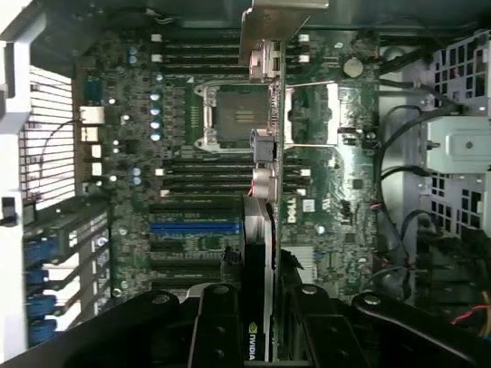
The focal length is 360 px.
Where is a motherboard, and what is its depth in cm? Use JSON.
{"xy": [173, 89], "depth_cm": 36.9}
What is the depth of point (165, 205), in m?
0.377
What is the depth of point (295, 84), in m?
0.369
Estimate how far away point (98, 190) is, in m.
0.368
